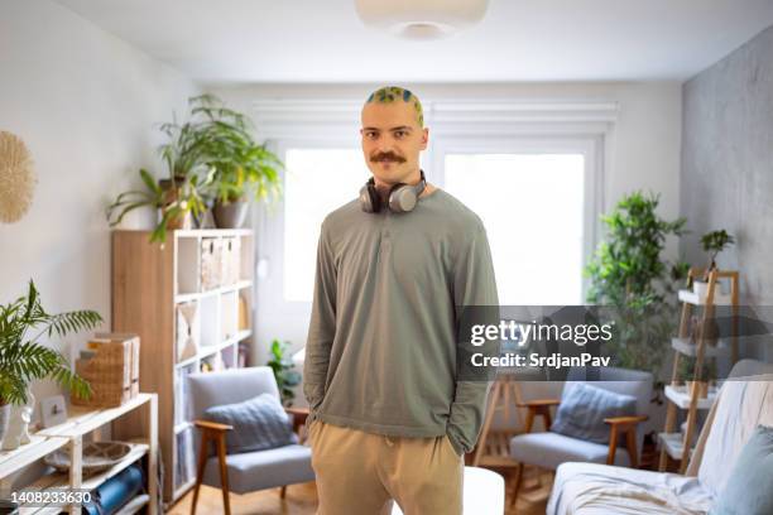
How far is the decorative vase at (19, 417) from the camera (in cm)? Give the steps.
Edges: (28, 390), (13, 449)
Physical size ≈ 21.5 cm
Size in pixels = √((28 - 13)² + (449 - 390)²) = 61 px
Focal length ≈ 740 px
Distance from the camera = focal length × physical size / size in pixels = 740 × 21.5 / 61 = 260.8 cm
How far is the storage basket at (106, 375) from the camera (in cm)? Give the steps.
Edges: (106, 333), (106, 408)
Physical size ≈ 32.7 cm
Size in pixels = 408 - 333 = 75 px
Distance from the camera = focal length × physical size / size in pixels = 740 × 32.7 / 75 = 322.6 cm
